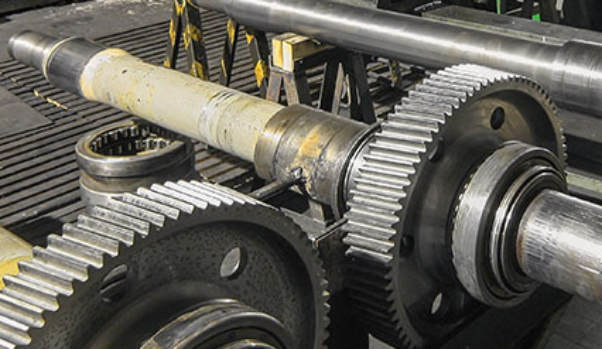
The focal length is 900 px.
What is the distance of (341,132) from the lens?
2.19 metres

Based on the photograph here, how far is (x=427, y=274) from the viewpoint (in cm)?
195

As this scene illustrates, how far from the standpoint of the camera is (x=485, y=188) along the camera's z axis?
6.00ft

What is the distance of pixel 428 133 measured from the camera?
1.78 metres

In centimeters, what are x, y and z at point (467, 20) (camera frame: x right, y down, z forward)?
(75, -69, 399)

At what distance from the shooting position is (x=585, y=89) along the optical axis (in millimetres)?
2555

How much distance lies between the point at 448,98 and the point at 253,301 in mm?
616

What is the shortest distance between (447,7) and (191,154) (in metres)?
2.12

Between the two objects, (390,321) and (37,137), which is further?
(37,137)

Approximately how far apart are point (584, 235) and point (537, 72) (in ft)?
3.38

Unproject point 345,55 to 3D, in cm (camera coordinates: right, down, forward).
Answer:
(20, -51, 387)

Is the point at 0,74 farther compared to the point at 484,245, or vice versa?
the point at 0,74

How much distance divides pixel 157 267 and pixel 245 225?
17 cm

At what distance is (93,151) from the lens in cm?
249

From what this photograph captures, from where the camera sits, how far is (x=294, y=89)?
368 centimetres

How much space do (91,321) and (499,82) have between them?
1.04 m

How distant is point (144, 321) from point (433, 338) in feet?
2.69

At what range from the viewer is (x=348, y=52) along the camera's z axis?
3.86 m

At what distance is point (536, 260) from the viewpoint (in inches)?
71.1

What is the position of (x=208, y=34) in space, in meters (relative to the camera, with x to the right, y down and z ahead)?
(-0.60, -0.93, 6.17)
